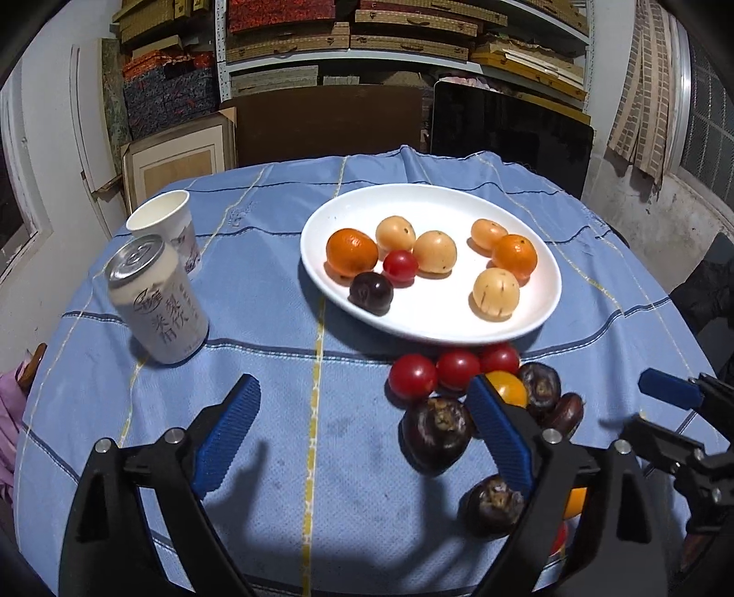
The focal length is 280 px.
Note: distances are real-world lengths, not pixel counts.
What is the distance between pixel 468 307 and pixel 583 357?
0.413 ft

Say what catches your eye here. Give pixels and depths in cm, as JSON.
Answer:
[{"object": "blue tablecloth", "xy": [257, 284], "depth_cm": 25.3}, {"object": "drink can", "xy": [158, 303], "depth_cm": 15.2}, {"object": "paper cup", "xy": [168, 227], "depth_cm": 20.5}]

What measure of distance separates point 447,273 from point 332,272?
0.355 ft

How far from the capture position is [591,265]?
0.276 meters

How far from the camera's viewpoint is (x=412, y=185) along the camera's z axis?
34.2 cm

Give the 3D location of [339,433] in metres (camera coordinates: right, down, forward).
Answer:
(-0.015, 0.081, 0.162)

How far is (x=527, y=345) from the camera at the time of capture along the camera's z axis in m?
0.210

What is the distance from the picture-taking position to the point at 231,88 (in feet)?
2.916

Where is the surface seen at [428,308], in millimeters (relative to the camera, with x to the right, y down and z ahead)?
(54, 5, 227)

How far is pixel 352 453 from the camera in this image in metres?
0.153

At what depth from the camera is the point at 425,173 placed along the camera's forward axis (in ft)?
1.514

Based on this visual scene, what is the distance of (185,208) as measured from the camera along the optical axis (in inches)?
8.54

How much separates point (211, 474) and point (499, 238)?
0.301m

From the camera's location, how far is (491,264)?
0.898 feet

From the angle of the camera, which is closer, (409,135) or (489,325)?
(489,325)

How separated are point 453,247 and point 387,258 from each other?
0.063 m

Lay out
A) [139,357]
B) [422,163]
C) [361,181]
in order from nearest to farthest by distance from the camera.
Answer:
1. [139,357]
2. [361,181]
3. [422,163]
